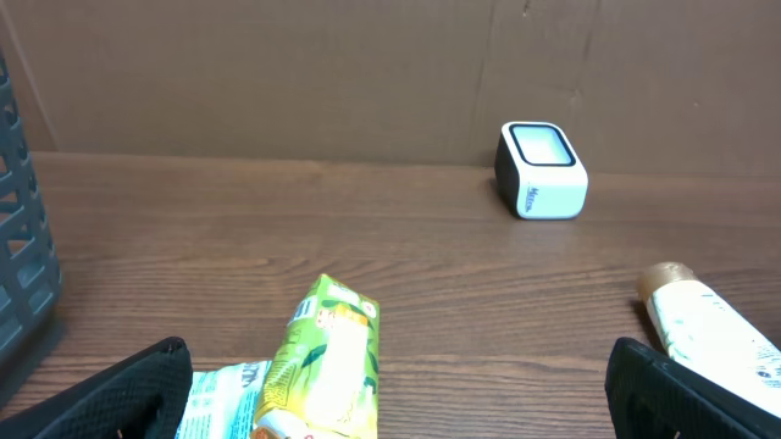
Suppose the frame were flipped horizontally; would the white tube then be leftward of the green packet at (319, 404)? Yes.
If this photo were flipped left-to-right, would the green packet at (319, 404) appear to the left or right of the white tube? Right.
